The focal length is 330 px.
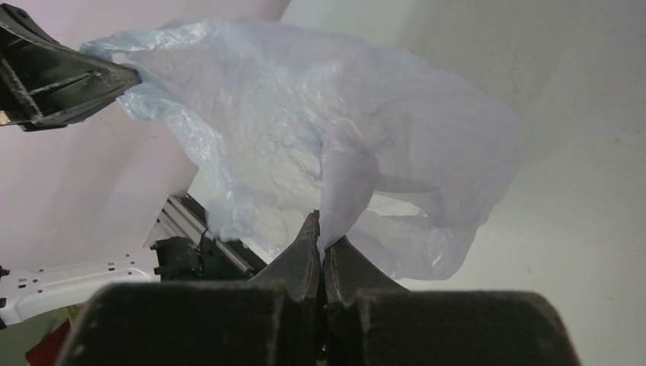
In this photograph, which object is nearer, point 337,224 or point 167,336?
point 167,336

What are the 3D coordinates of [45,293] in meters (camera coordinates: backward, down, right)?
(-0.448, 0.153, -0.386)

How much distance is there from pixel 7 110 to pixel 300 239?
11.54 inches

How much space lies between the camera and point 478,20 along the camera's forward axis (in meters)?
0.53

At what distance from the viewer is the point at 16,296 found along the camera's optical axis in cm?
43.2

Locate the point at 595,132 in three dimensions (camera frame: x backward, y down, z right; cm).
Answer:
(-39.9, -6.2, 33.2)

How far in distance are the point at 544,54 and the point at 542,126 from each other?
11.1 centimetres

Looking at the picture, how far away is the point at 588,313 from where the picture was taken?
0.35 meters

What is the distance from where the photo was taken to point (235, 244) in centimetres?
68.8

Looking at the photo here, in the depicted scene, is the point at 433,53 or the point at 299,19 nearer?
the point at 433,53

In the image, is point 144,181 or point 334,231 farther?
point 144,181

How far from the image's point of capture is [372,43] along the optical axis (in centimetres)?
64.2

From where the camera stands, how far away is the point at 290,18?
0.82 metres

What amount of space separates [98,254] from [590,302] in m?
0.96

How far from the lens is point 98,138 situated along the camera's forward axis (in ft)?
2.32

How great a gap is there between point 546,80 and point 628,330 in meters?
0.31

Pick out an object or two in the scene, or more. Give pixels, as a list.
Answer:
- film (327, 137)

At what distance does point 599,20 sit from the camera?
435mm
